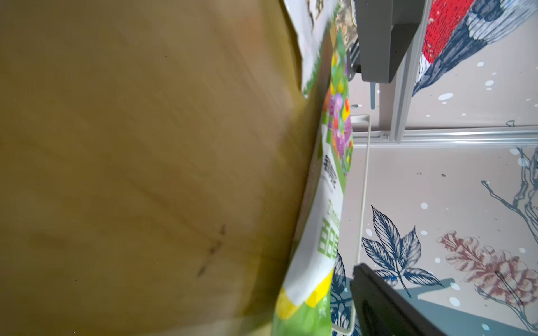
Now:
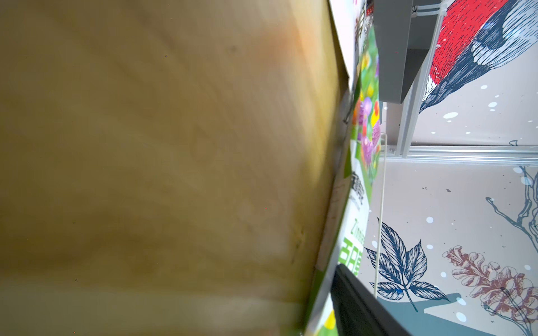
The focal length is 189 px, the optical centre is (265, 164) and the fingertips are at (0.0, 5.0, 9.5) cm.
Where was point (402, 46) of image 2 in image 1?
[388, 20]
